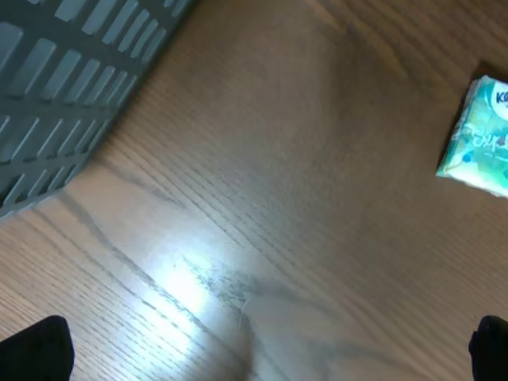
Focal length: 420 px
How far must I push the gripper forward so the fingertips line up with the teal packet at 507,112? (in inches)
Something like 8.2 in.
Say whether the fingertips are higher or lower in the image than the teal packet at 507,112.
The fingertips are lower in the image.
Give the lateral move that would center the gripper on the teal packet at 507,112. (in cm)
About 16.4 cm to the right.
